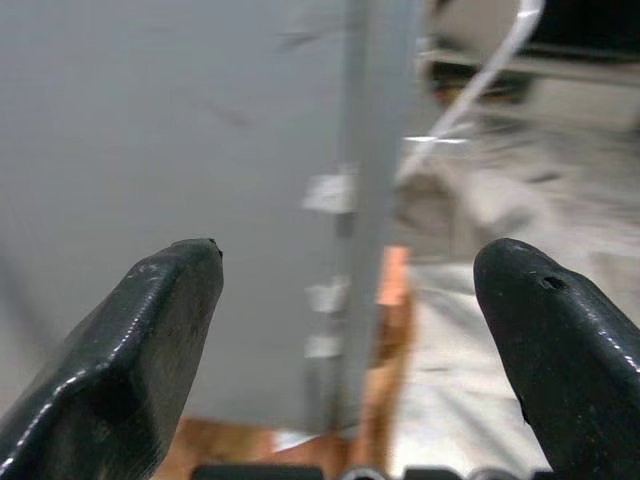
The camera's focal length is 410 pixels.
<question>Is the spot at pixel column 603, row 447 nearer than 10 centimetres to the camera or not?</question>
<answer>yes</answer>
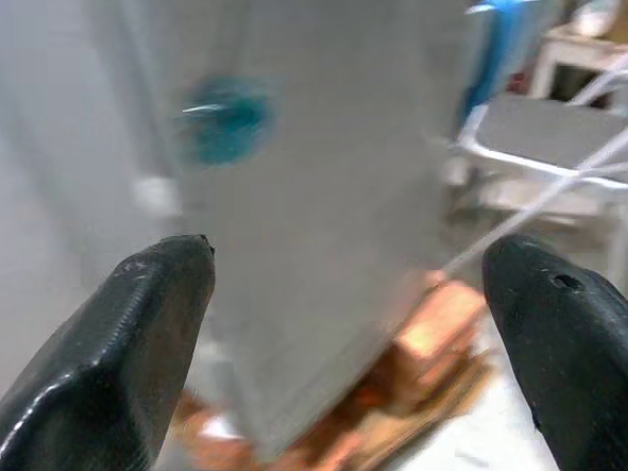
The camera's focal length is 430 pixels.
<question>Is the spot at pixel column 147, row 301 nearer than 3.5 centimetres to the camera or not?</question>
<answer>no</answer>
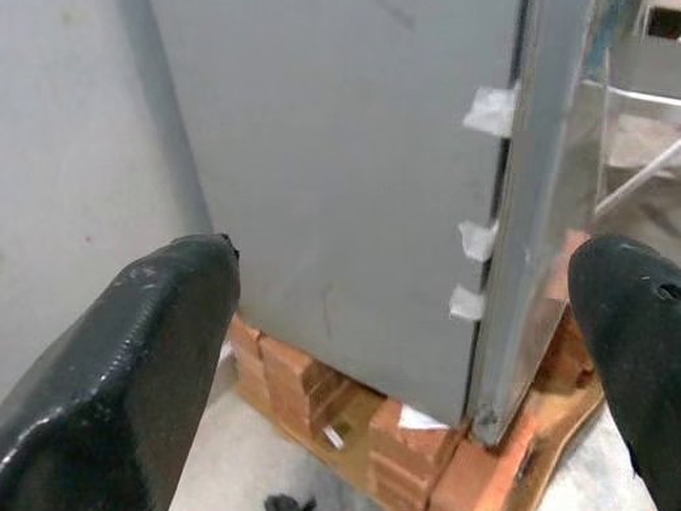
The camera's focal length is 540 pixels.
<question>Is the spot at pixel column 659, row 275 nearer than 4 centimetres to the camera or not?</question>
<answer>no</answer>
